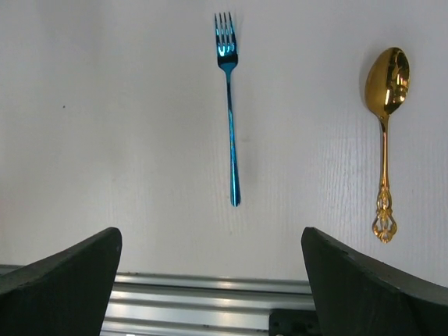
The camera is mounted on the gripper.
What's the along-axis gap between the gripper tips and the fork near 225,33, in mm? 270
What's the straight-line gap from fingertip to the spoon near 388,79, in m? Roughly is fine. 0.26
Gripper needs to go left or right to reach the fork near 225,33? right
